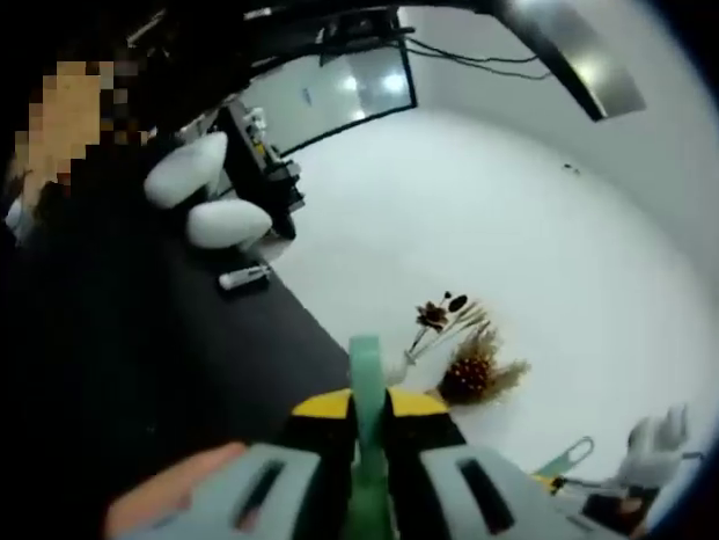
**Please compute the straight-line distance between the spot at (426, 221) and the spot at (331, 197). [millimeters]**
558 millimeters

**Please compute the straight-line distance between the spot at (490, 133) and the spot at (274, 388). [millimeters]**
1922 millimeters

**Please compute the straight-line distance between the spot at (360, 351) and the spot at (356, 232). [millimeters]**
960 millimeters

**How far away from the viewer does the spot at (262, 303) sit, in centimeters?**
24.8 centimeters or so.

